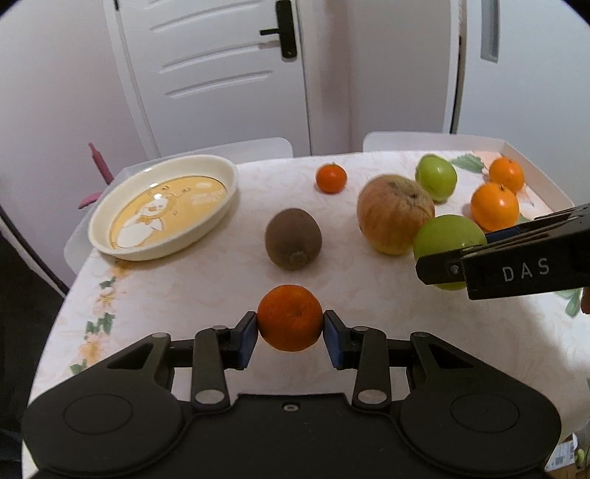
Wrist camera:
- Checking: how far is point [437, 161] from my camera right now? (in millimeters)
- 269 millimeters
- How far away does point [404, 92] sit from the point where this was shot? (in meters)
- 0.534 meters
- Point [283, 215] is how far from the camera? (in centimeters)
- 24.3 centimeters
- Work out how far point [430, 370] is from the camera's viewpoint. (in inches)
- 2.7 inches
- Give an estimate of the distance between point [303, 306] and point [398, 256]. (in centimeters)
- 14.1 centimeters
